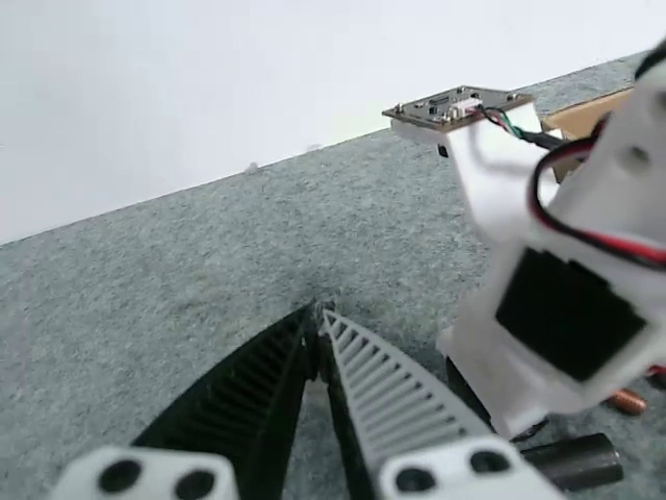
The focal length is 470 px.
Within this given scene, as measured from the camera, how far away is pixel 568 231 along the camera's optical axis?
10.3 cm

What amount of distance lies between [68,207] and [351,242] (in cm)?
28.1

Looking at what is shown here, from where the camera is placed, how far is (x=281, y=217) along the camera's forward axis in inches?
14.31

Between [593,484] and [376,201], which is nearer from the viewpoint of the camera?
[593,484]

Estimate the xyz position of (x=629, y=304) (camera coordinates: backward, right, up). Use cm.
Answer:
(-9.6, 6.0, -1.1)

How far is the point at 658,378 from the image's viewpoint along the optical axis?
0.655ft

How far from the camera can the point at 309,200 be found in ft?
1.225

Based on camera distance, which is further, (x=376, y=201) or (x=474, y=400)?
(x=376, y=201)

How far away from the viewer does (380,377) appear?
0.105 m

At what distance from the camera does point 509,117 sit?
0.490ft

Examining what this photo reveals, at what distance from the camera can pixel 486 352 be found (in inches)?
5.65

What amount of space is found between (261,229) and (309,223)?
0.038 meters

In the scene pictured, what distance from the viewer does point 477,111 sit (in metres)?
0.152

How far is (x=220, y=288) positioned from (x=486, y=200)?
0.687ft

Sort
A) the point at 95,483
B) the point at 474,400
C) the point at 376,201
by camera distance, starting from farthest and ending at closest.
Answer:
the point at 376,201, the point at 474,400, the point at 95,483

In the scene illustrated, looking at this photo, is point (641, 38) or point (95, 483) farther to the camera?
point (641, 38)

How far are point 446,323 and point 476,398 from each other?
0.307 feet

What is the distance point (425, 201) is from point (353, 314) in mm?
114

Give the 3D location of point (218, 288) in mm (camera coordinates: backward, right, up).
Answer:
(-313, -77, -24)

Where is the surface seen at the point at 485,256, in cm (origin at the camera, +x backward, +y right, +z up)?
(-27.9, 9.0, -0.3)

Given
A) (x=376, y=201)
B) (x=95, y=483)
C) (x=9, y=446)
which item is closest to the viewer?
(x=95, y=483)

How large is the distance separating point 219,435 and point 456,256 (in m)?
0.224

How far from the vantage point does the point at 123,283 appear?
34.1 cm
